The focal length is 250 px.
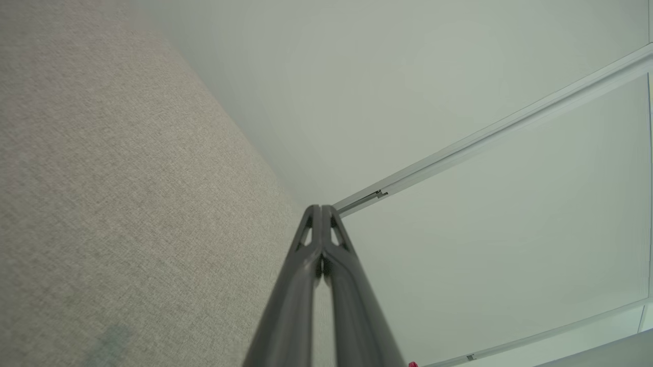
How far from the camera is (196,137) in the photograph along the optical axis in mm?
290

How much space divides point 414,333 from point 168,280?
119.7 centimetres

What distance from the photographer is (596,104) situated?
0.570 m

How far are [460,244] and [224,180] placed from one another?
794 mm

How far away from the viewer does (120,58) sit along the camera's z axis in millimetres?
247

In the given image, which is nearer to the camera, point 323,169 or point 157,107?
point 157,107

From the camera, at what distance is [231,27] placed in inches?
21.98

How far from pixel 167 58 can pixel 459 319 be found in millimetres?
1254

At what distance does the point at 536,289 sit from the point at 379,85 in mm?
906

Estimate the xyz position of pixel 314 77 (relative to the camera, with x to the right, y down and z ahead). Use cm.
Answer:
(-2.6, -24.6, 61.1)

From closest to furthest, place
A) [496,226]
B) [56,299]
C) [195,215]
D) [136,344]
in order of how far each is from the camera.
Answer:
[56,299], [136,344], [195,215], [496,226]

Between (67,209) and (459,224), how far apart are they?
87.1cm

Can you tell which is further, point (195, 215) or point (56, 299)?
point (195, 215)

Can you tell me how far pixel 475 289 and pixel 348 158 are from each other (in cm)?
67.6

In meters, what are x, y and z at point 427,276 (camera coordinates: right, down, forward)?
(0.374, 0.361, 0.914)

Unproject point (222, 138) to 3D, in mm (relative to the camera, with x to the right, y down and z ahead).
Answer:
(-141, -55, 345)

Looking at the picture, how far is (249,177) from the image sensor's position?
1.148ft

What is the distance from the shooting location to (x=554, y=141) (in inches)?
24.38

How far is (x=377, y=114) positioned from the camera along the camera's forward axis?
2.147 feet

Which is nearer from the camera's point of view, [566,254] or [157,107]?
[157,107]

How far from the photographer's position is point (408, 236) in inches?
33.08

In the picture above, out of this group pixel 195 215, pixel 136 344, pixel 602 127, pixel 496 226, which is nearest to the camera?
pixel 136 344

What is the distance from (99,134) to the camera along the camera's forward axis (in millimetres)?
184
